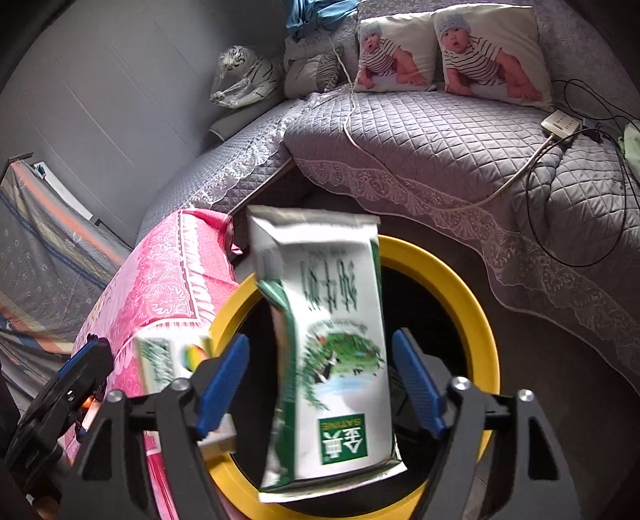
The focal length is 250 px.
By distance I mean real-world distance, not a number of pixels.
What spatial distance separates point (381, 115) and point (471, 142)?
318mm

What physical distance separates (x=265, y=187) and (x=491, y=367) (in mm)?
1080

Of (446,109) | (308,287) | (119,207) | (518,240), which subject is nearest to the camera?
(308,287)

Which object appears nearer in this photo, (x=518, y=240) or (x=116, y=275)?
(x=518, y=240)

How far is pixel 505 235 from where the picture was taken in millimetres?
349

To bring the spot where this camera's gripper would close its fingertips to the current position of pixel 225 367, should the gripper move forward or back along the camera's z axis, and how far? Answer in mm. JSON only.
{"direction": "back", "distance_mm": 46}

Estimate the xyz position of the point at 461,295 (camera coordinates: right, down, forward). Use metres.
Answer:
(0.099, 0.016, 0.151)

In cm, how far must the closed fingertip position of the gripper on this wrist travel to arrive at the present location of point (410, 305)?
11.2

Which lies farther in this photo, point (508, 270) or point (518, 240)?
point (508, 270)

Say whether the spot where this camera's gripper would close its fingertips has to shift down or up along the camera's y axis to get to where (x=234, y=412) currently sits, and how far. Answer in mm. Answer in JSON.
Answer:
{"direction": "down", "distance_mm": 114}

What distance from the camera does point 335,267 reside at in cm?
12.0

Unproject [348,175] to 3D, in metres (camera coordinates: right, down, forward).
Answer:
(0.089, -0.311, 0.739)

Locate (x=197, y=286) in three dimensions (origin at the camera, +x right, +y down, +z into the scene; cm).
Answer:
(-21.8, 2.4, 40.0)

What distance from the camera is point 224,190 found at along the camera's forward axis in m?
0.95

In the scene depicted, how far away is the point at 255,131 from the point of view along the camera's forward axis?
117.6 centimetres

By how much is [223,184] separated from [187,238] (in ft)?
1.75

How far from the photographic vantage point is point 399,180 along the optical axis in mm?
555

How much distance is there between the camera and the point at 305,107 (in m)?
0.99

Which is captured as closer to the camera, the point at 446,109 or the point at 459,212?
the point at 459,212

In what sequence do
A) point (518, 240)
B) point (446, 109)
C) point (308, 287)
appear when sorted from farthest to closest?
point (446, 109) > point (518, 240) > point (308, 287)

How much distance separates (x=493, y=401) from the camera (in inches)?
2.50

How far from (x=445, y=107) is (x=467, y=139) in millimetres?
234

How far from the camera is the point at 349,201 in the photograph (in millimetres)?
1072

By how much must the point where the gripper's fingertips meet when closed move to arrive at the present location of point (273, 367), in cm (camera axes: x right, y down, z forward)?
(-5.9, 7.9, 15.2)

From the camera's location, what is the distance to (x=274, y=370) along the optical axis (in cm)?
28.3

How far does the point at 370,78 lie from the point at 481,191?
2.457ft

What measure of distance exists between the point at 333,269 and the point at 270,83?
186.4 centimetres
